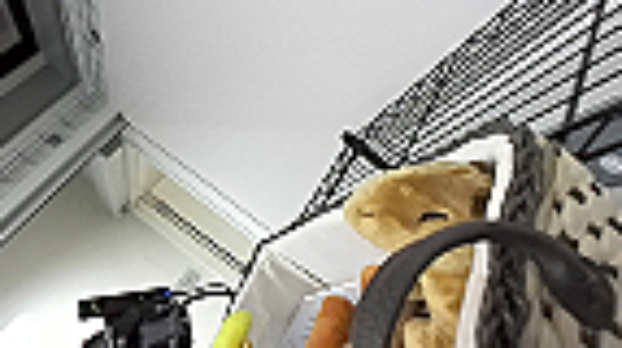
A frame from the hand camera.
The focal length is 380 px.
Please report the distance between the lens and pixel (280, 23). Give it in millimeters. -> It's about 777 mm away.
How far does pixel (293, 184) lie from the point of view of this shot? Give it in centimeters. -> Approximately 122.4 cm.
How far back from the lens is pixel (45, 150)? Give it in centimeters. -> 132.5 cm or so.
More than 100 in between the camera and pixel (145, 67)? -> no
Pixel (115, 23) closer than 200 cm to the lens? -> yes
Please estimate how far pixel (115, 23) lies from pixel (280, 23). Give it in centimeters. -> About 58.1 cm, straight-line.
